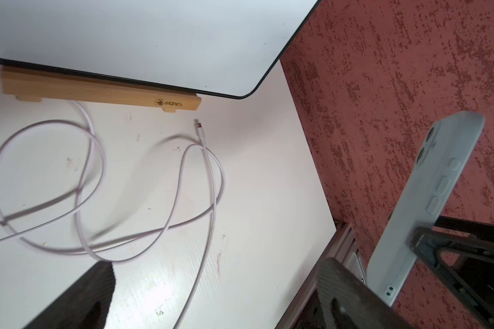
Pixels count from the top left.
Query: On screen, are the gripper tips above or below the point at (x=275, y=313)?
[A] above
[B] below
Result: A
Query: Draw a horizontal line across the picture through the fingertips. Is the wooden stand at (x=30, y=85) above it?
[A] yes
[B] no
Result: A
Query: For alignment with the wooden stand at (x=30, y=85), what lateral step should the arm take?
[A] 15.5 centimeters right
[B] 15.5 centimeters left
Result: B
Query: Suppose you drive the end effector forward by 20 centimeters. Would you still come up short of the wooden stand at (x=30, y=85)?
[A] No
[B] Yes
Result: A
